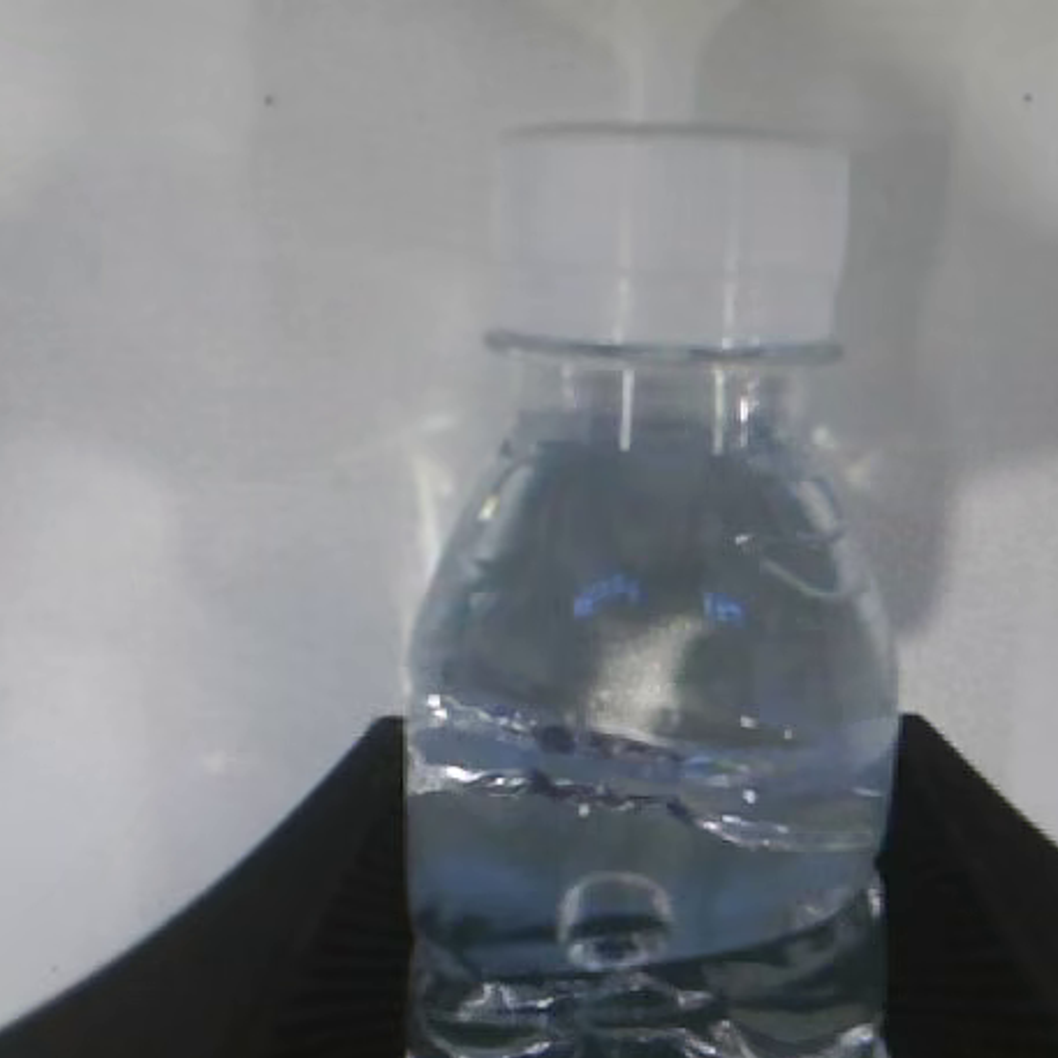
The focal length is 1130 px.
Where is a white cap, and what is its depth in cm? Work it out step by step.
Pixel: (670, 232)
Edges: (499, 235), (846, 244)
Span in the image = sqrt((846 - 499)^2 + (244 - 235)^2) = 347 px
True span ≈ 4.0 cm
Distance = focal length * true span / span in the image = 1130 * 4.0 / 347 = 13.0 cm
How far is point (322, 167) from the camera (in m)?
0.132
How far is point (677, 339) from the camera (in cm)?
13.2
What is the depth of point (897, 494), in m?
0.140
